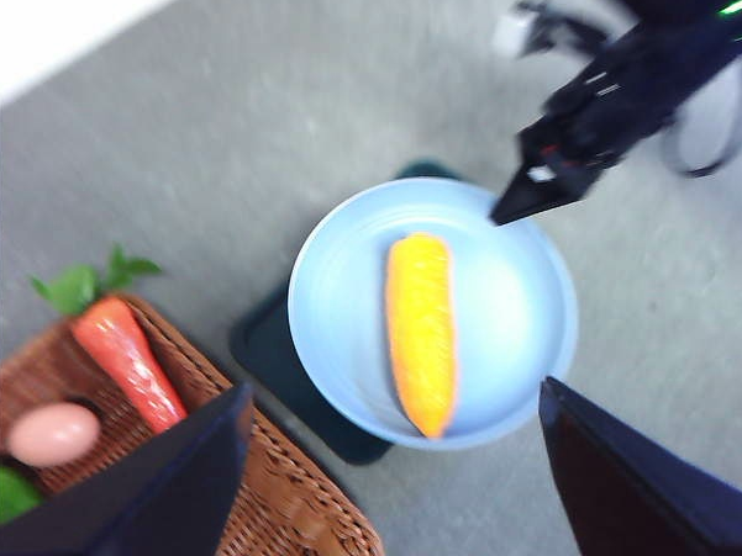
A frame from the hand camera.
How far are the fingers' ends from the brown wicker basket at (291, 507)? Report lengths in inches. The fingertips are 11.8 inches from the brown wicker basket at (291, 507).
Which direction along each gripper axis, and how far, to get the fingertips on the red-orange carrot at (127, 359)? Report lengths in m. The fingertips will meet the red-orange carrot at (127, 359) after a gripper-frame move of 0.194 metres to the left, 0.135 metres down and 0.246 metres forward.
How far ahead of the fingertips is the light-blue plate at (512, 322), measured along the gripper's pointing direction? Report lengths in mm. Approximately 300 millimetres.
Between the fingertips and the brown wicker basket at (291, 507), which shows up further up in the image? In the image, the fingertips appear further up.
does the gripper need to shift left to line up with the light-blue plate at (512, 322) no
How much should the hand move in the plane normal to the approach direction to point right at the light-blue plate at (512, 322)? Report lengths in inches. The alignment correction needed for the light-blue plate at (512, 322) in the gripper's own frame is 3.6 inches to the right and 5.2 inches down.
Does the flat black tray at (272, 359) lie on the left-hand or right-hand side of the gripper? I'm going with left.
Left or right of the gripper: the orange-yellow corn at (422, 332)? That's right.
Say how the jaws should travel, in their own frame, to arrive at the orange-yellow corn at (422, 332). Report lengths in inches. In gripper coordinates, the offset from the fingertips to the orange-yellow corn at (422, 332) is 0.6 inches to the right, 4.5 inches down and 9.7 inches forward.
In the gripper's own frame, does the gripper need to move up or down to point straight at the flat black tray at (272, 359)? For pointing at the flat black tray at (272, 359), the required vertical shift in the tool frame is down.
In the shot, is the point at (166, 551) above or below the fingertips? In the shot, the point at (166, 551) is below the fingertips.
